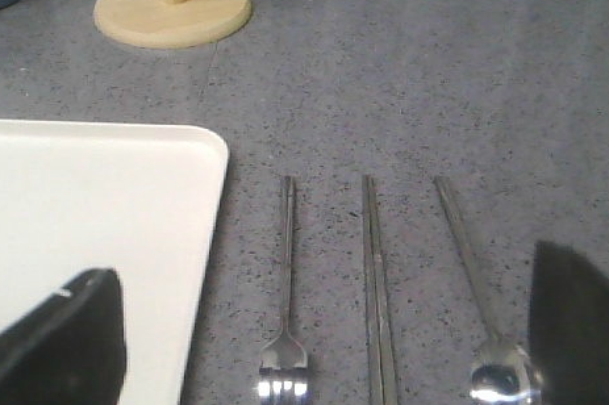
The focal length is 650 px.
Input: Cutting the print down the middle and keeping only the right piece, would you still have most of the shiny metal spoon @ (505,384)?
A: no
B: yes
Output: B
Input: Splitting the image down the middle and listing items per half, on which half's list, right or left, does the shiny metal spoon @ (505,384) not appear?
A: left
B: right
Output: A
